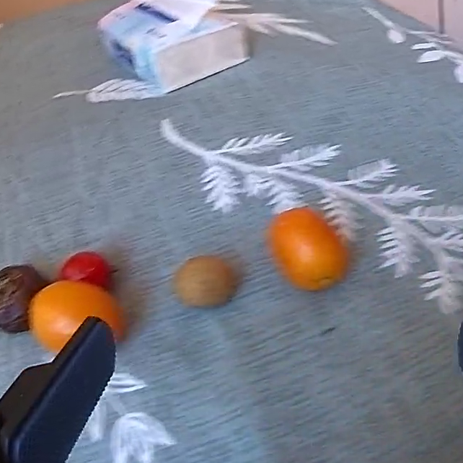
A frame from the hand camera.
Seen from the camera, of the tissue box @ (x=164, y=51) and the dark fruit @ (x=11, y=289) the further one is the tissue box.
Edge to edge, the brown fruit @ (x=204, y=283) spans 1.2 inches.
